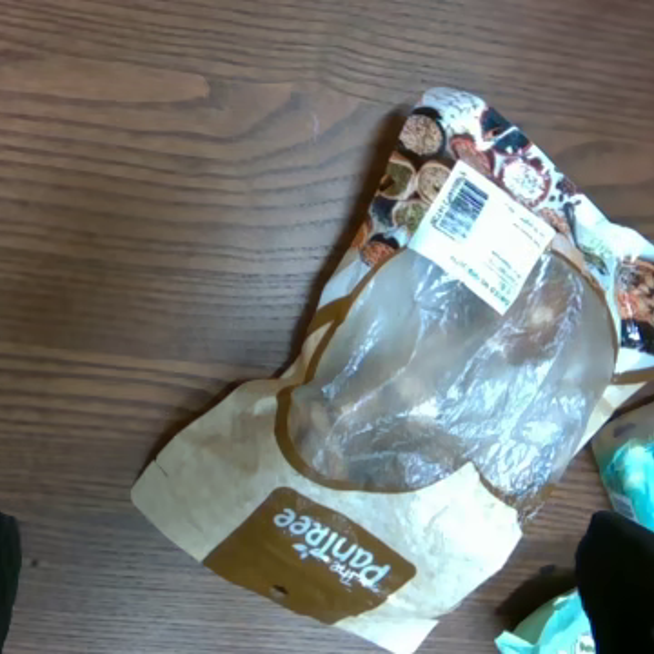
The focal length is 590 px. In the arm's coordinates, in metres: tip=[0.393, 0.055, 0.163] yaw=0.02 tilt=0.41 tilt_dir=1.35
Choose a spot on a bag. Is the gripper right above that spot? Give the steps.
Bag: at (436, 400)
Where the gripper would land: (252, 384)
Error right in the image: about 0.066 m
Error up in the image: about 0.001 m
Image right, in the arm's axes = (cos(yaw), sin(yaw)) = (cos(0.02), sin(0.02)) = (1.000, 0.020)
Image up, in the arm's axes = (-sin(yaw), cos(yaw)) = (-0.020, 1.000)
Move = error right * image right + error up * image up = 0.066 * (1.000, 0.020) + 0.001 * (-0.020, 1.000) = (0.066, 0.002) m
Target = tip + move = (0.393, 0.055) + (0.066, 0.002) = (0.459, 0.057) m
Length of the move = sqrt(0.066^2 + 0.002^2) = 0.066 m
Lined up (within 0.02 m)? 0.066 >= 0.02, so no
